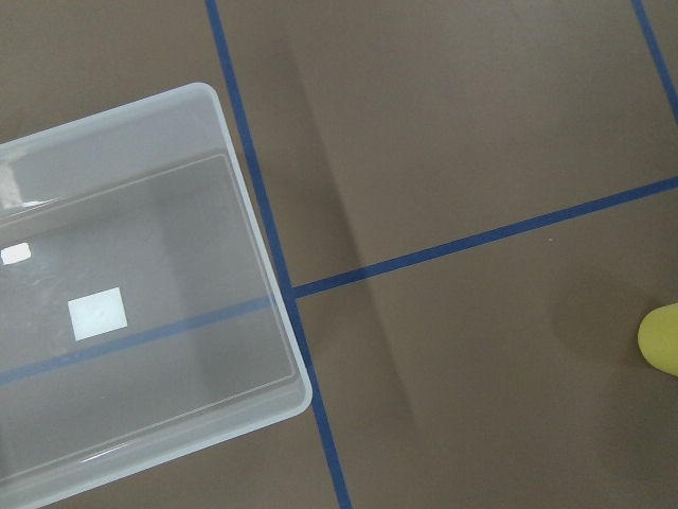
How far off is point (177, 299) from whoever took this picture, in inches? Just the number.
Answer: 16.8
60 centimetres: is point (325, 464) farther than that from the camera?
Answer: no
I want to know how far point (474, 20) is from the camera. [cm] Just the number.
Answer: 46.0
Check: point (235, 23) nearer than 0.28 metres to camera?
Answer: no
